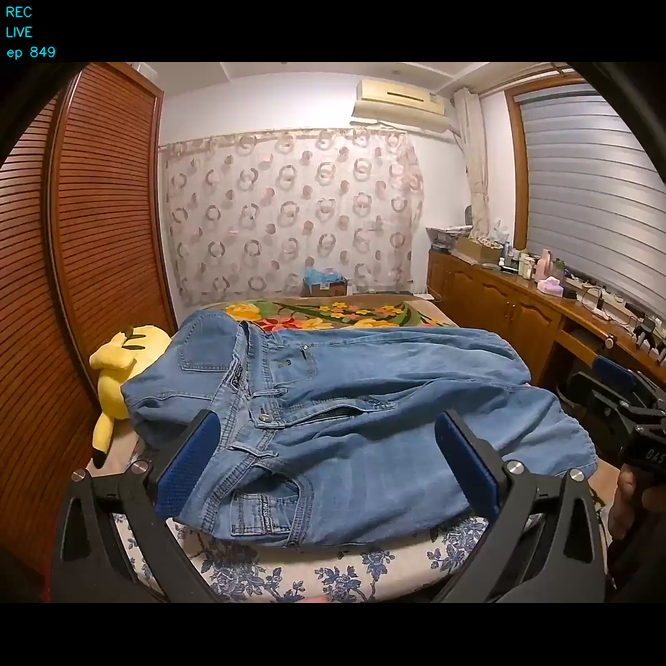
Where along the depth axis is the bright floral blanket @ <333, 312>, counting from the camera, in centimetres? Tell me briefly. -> Maybe 133.6 cm.
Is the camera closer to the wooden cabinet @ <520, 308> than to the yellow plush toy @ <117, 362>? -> no
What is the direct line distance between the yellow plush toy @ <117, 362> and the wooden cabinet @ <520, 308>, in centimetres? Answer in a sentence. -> I'd say 174.7 cm.
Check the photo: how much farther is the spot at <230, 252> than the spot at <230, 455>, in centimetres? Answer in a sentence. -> The spot at <230, 252> is 164.6 cm farther back.
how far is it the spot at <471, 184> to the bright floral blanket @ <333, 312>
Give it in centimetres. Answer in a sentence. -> My estimate is 167.9 cm.
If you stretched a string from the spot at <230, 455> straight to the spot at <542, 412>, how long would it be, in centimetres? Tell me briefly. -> Around 43.6 cm, point to point.
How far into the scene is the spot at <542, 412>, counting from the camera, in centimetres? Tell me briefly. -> Roughly 28.4 cm from the viewpoint.
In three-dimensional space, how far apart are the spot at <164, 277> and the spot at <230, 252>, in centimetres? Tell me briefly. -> roughly 88.4 cm
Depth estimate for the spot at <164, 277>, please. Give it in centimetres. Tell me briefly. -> 108.5 cm, roughly.
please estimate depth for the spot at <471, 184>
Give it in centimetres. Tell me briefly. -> 161.0 cm or so.
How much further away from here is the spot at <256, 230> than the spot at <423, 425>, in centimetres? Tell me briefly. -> By about 152.3 cm.
